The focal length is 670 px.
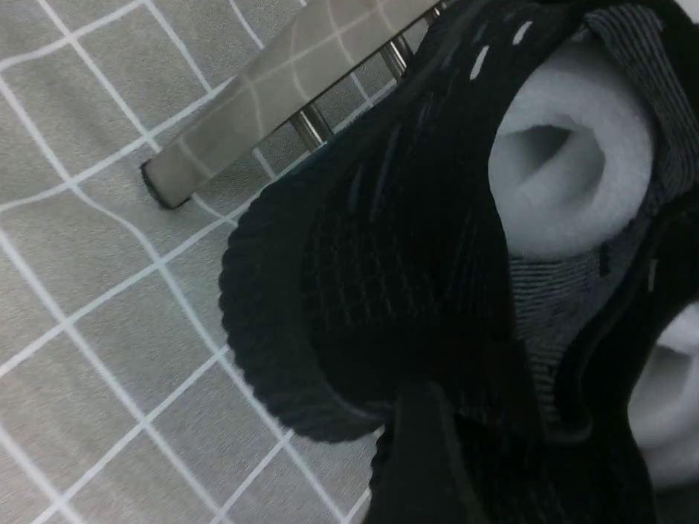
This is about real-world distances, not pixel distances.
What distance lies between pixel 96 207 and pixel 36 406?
3.09 inches

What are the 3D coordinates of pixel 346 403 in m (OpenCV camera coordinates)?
(-0.001, 0.039, 0.182)

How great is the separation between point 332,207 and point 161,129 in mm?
131

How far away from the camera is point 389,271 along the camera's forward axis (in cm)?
18.3

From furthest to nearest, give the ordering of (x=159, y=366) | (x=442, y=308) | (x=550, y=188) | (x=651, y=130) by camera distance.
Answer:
(x=159, y=366), (x=550, y=188), (x=651, y=130), (x=442, y=308)

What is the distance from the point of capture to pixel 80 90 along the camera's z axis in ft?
0.880

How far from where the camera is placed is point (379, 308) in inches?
7.09

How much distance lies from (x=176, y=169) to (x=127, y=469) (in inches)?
4.55

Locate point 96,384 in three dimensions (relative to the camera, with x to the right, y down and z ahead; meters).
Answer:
(-0.094, 0.046, 0.246)

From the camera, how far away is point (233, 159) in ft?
0.797

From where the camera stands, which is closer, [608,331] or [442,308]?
[442,308]

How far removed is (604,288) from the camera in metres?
0.218

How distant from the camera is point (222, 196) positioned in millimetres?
296

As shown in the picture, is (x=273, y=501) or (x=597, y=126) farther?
(x=273, y=501)

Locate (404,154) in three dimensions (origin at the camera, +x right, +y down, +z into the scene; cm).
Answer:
(1.6, -3.1, 19.4)

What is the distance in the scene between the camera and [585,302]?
0.220m

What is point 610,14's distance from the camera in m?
0.186

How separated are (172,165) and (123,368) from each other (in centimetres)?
8.1

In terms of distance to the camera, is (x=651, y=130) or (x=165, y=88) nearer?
(x=651, y=130)

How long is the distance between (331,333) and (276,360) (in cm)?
2.1

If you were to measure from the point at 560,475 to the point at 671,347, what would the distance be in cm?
8.6

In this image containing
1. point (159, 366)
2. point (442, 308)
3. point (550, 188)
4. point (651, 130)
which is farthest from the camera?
point (159, 366)

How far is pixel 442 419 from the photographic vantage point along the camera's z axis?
101 millimetres
